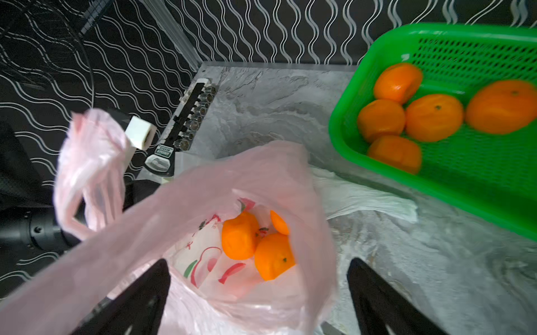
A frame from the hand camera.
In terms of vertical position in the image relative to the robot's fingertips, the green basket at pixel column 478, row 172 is further up.
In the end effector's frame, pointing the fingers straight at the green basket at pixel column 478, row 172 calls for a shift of 0.350 m right and 0.059 m down.
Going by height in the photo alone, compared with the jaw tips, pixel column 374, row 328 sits lower.
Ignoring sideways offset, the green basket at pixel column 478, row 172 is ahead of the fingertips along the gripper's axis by 0.206 m.
